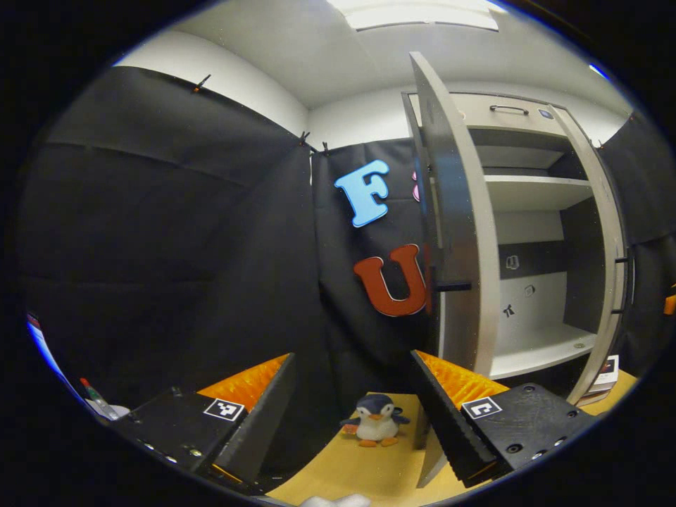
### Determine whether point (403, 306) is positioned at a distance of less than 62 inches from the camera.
Yes

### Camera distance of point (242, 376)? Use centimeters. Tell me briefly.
The distance between the lens and point (242, 376) is 10.5 centimeters.

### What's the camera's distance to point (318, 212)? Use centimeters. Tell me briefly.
Along the camera's viewing axis, point (318, 212) is 105.5 centimeters out.

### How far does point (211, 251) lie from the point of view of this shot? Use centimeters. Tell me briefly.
Point (211, 251) lies at roughly 57.6 centimeters from the camera.

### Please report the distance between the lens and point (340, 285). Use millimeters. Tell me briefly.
Point (340, 285) has a depth from the camera of 1016 millimeters.

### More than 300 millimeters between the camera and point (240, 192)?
Yes

